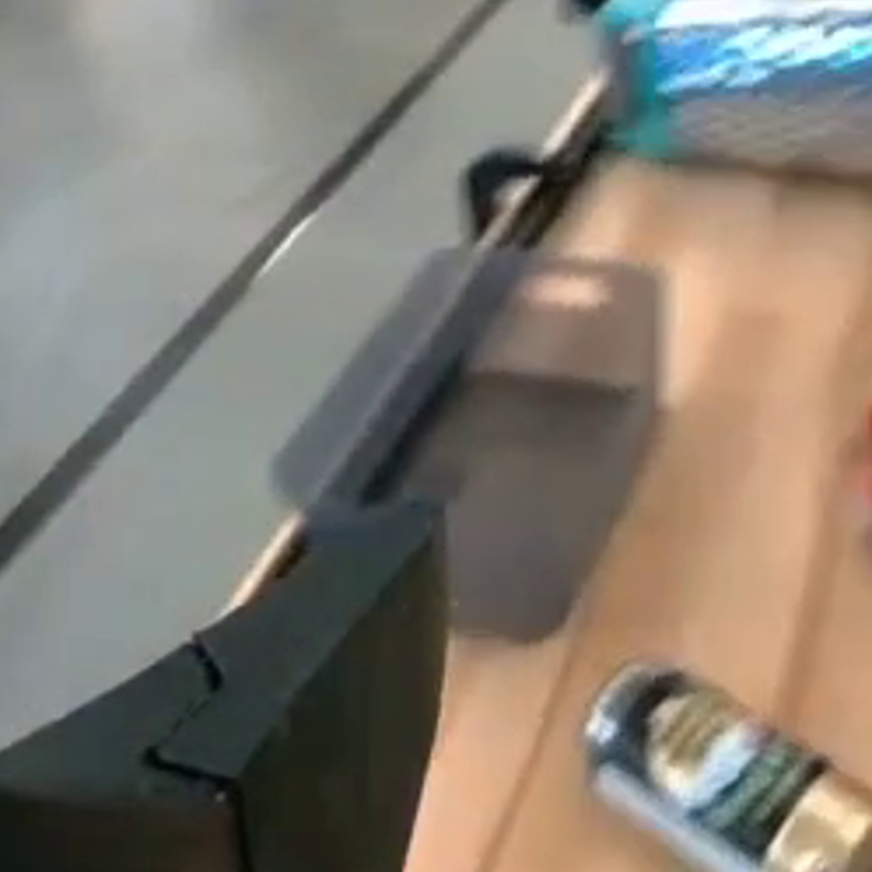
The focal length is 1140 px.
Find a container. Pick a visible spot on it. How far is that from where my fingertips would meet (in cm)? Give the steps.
Where the fingertips would meet: at (686, 550), depth ≈ 11.0 cm
Container: at (768, 824), depth ≈ 36.7 cm
Forward = object depth - fingertip depth = 36.7 - 11.0 = 25.7 cm
Right of the fingertips ≈ 5.1 cm
Down from the fingertips ≈ 13.5 cm
Straight-line distance = √(forward² + right² + down²) = √(25.7² + 5.1² + 13.5²) = 29.5 cm
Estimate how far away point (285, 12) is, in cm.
261.5
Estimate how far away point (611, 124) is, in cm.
74.6
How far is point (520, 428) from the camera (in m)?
0.558
